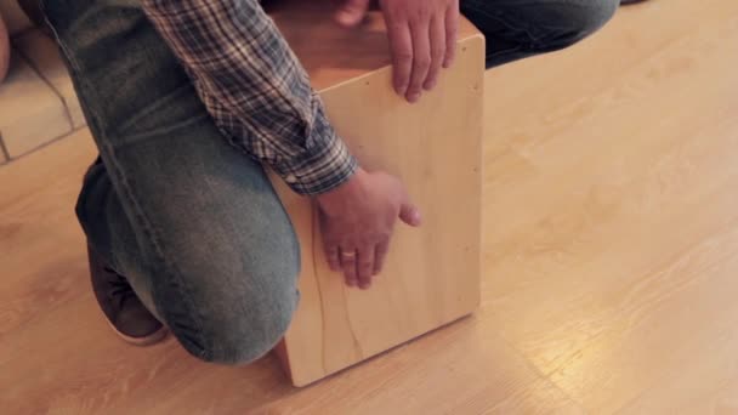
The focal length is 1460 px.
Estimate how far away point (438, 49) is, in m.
2.045
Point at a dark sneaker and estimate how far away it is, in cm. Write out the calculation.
Position in the image: (123, 305)
Edges: (88, 245), (152, 344)
Size in the image = √((152 - 88)² + (344 - 245)²) = 118 px
Actual size ≈ 20.0 cm
Distance from the camera = focal length × actual size / size in the image = 1460 × 20.0 / 118 = 247.5 cm
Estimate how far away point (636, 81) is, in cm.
294.3
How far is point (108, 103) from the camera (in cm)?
201.1
